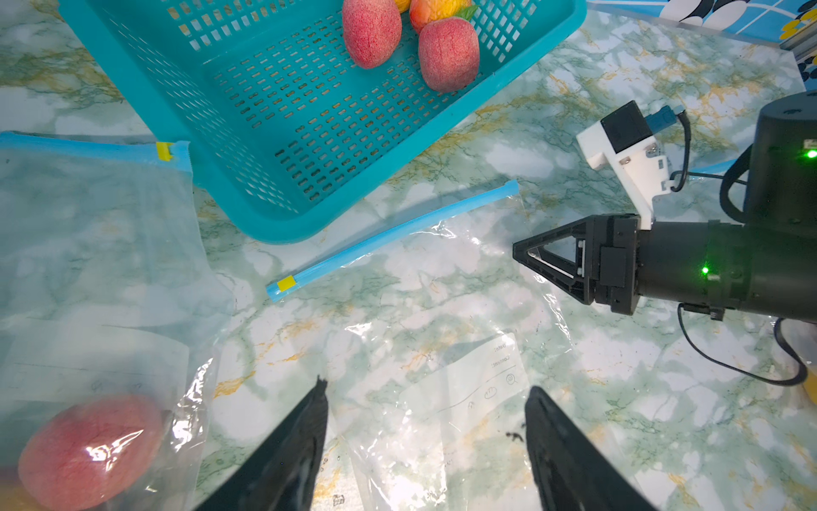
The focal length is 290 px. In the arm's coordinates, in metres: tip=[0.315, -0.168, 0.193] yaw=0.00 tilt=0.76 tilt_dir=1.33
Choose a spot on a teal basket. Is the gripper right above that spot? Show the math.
Teal basket: at (239, 77)
Where the gripper would land: (378, 352)
Error right in the image ≈ -0.156 m
Error up in the image ≈ 0.259 m
Image right, in the arm's axes = (cos(yaw), sin(yaw)) = (cos(0.00), sin(0.00)) = (1.000, 0.000)
Image up, in the arm's axes = (-sin(yaw), cos(yaw)) = (0.000, 1.000)
Move = error right × image right + error up × image up = -0.156 × (1.000, 0.000) + 0.259 × (0.000, 1.000) = (-0.156, 0.259) m
Target = tip + move = (0.315, -0.168) + (-0.156, 0.259) = (0.159, 0.091) m
Length of the move = √((-0.156)² + 0.259²) = 0.302 m
Lined up (within 0.02 m)? 0.302 ≥ 0.02, so no
